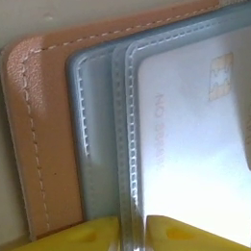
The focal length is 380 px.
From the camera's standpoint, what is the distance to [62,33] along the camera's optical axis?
7.2cm

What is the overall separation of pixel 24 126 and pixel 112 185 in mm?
27

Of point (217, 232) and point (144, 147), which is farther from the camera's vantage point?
point (217, 232)

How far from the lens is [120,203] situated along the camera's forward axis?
92 mm

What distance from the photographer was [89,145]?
0.265 feet

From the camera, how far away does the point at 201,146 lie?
0.339ft

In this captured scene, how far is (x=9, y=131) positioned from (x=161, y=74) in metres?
0.035

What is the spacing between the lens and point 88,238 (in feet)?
0.266

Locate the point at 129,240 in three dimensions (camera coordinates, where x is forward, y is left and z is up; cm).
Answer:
(9.6, -0.1, -2.8)

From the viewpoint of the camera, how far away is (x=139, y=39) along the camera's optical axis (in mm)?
79

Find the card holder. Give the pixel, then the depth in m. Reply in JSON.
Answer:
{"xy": [41, 133], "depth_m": 0.075}

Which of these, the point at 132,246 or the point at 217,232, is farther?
the point at 217,232

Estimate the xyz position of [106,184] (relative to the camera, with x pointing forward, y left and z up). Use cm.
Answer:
(8.7, 0.4, -1.3)

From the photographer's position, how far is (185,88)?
0.091m

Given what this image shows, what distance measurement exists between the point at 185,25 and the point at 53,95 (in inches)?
1.38

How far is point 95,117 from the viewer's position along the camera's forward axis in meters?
0.079

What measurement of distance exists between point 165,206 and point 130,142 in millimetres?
26

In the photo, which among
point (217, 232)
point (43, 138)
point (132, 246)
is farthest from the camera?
point (217, 232)
